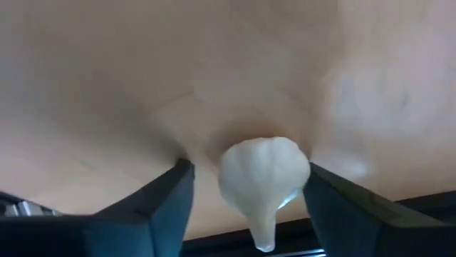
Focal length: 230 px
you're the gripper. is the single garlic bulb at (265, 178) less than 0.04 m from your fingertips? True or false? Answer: true
